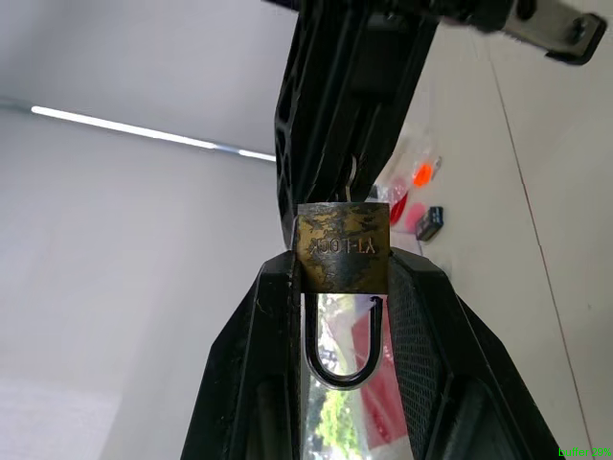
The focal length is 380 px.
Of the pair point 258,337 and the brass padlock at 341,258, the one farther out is the brass padlock at 341,258.
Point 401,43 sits 9.2 centimetres from the camera.
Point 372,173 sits 10.9 centimetres from the camera.
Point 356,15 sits 8.9 centimetres from the camera.
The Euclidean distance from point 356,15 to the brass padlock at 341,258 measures 5.9 centimetres.
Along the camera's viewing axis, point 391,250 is 9.7 centimetres out.
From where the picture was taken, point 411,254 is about 9.4 centimetres away.
